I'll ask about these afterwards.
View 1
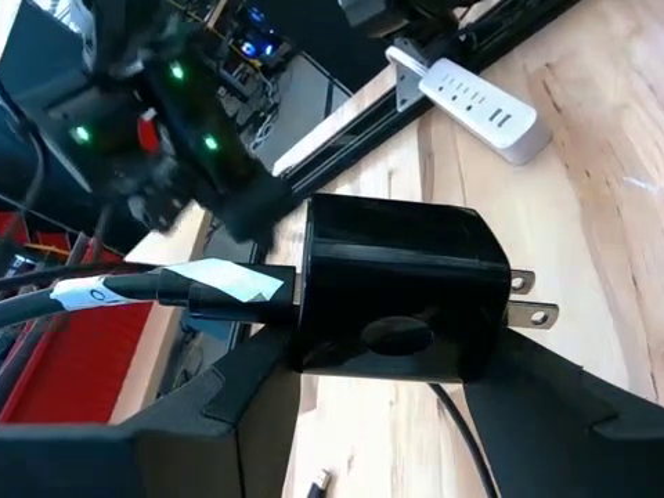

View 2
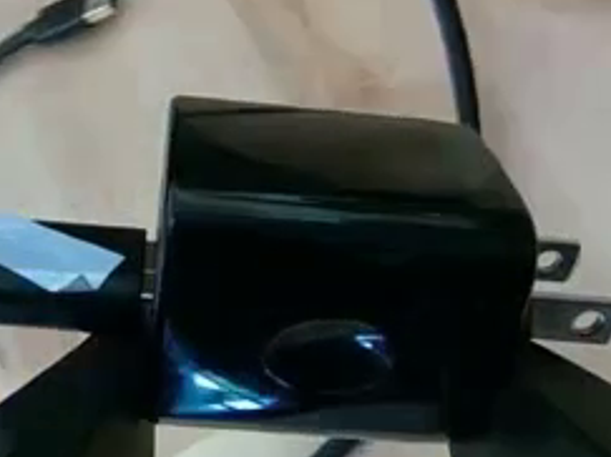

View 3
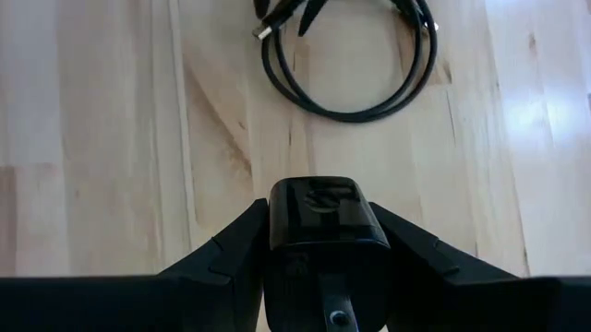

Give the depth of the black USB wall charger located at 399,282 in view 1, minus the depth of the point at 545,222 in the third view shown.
-18.7 cm

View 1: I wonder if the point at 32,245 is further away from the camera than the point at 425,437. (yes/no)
Yes

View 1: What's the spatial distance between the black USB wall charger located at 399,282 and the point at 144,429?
5.4 cm

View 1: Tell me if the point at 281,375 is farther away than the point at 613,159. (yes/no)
No

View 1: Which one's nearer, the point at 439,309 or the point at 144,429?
The point at 144,429

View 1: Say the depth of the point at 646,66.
34.6 cm

